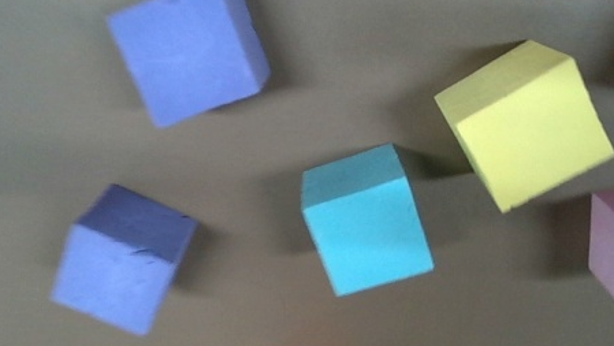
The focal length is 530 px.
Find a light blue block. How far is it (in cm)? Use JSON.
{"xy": [358, 201], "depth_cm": 29.1}
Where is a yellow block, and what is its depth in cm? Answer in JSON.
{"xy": [523, 119], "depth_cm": 27.0}
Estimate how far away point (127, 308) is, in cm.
32.3
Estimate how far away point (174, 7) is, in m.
0.253
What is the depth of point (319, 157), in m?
0.344
